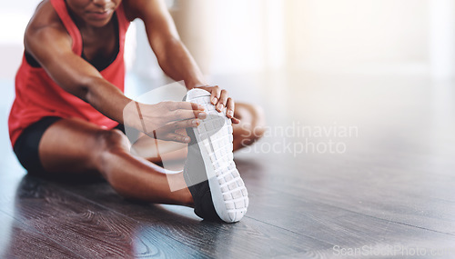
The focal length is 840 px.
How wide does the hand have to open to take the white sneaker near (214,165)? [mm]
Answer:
roughly 98mm
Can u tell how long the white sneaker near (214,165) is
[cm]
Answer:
roughly 26.0cm
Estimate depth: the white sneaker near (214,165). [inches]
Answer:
roughly 64.2in
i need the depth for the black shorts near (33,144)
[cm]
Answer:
roughly 203.6cm
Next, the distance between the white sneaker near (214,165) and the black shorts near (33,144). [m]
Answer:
roughly 0.602m
